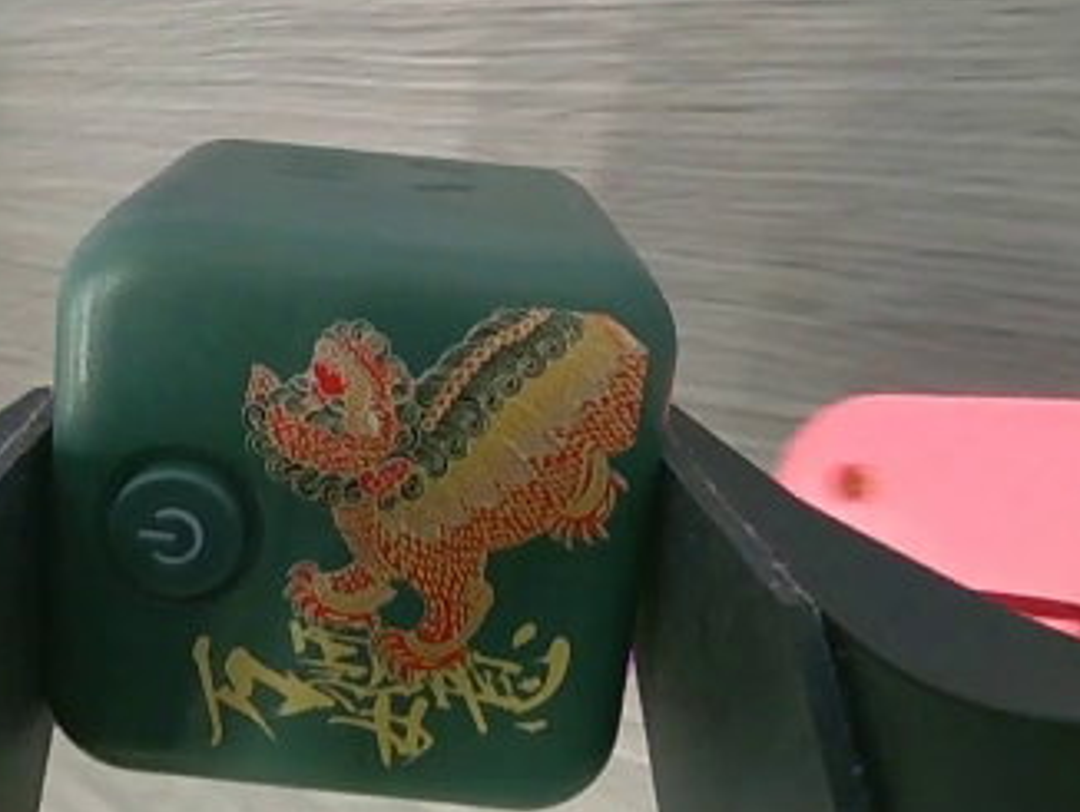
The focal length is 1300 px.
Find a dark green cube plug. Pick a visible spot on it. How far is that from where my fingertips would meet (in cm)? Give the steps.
Where the fingertips would meet: at (351, 427), depth: about 14.9 cm
Dark green cube plug: at (366, 386), depth: about 11.1 cm
Ahead = object depth - fingertip depth = 11.1 - 14.9 = -3.8 cm
Right of the fingertips: about 0.2 cm
Down from the fingertips: about -0.8 cm
Total distance = sqrt(ahead^2 + right^2 + down^2) = sqrt((-3.8)^2 + 0.2^2 + (-0.8)^2) = 3.9 cm
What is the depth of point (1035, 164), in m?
0.18
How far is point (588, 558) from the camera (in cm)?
11.4
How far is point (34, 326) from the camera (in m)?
0.36
